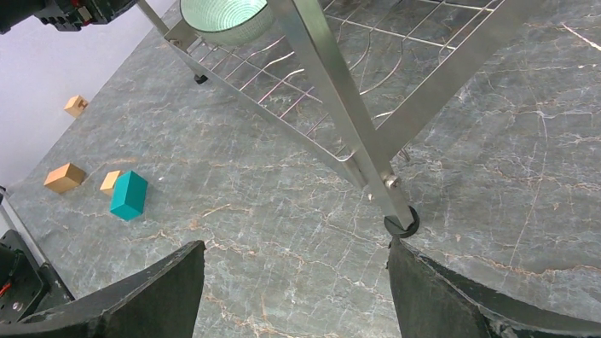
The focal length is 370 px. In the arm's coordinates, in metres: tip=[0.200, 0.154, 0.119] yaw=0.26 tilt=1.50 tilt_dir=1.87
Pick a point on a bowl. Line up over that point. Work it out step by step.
Bowl: pixel (230, 21)
Going straight down, the gripper lands at: (379, 322)
Error right in the image ≈ -0.088 m
Error up in the image ≈ 0.278 m
Image right, in the arm's axes = (cos(yaw), sin(yaw)) = (cos(0.26), sin(0.26)) = (0.966, 0.257)
Image up, in the arm's axes = (-sin(yaw), cos(yaw)) = (-0.257, 0.966)
Move = error right × image right + error up × image up = -0.088 × (0.966, 0.257) + 0.278 × (-0.257, 0.966) = (-0.156, 0.246) m
New position = tip + move = (0.200, 0.154) + (-0.156, 0.246) = (0.044, 0.400) m
Length of the move = √((-0.156)² + 0.246²) = 0.291 m
Lined up already (within 0.02 m)? 0.291 ≥ 0.02, so no
